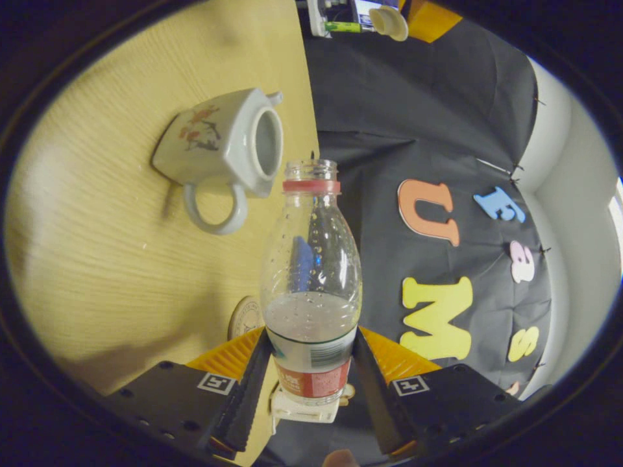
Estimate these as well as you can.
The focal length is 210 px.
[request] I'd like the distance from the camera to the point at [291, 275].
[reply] 98 millimetres.
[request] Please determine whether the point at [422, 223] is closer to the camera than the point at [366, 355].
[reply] No.
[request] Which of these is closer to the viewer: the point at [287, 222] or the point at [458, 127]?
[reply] The point at [287, 222].
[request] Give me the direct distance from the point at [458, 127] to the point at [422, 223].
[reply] 705 millimetres.
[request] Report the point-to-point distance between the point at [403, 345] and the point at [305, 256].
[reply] 653 millimetres.
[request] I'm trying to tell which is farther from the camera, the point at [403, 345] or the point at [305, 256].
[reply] The point at [403, 345].
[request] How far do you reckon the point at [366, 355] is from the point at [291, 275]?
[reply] 69 millimetres.
